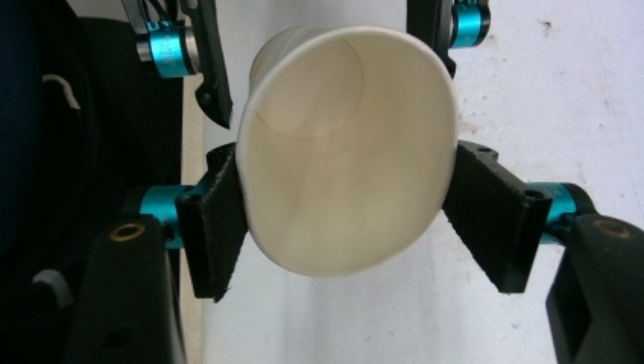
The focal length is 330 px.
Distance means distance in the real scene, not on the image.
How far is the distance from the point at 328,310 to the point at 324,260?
0.10 m

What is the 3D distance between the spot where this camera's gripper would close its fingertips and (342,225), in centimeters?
0.9

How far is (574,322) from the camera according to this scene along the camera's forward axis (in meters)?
0.06

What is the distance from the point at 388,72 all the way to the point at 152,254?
0.09 metres

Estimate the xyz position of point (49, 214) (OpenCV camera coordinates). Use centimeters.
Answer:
(-20.7, 2.4, 24.9)

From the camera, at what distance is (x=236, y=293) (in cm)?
19.4

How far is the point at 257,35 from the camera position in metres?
0.23

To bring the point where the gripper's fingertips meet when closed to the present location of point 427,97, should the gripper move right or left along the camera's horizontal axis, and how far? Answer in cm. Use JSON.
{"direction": "right", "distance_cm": 2.3}

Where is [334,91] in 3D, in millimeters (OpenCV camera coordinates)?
(6, -38, 137)

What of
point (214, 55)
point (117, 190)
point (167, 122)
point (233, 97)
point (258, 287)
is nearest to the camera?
point (214, 55)

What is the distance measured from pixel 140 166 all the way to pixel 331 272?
0.27 meters

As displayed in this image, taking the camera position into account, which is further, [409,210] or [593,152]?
[593,152]

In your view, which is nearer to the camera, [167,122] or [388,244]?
[388,244]

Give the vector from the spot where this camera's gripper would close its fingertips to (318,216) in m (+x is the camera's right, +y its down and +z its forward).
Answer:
(-0.010, 0.004, 0.006)

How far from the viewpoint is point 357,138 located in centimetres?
13.6

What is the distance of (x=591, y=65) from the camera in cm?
24.9

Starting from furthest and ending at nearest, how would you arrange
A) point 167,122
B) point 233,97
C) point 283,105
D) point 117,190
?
1. point 167,122
2. point 117,190
3. point 233,97
4. point 283,105

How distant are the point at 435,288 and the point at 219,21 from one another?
227 mm

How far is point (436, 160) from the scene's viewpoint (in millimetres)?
105

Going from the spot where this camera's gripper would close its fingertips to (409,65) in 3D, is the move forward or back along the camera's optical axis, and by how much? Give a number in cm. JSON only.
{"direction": "back", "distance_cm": 1.8}

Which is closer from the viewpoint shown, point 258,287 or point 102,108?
point 258,287

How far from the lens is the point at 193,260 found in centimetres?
7.7

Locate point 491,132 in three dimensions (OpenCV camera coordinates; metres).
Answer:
(0.119, -0.035, 0.230)

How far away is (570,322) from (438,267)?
0.15m

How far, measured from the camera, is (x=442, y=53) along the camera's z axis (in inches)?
4.59

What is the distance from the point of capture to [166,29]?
0.11m

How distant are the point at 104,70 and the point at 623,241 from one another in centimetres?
38.4
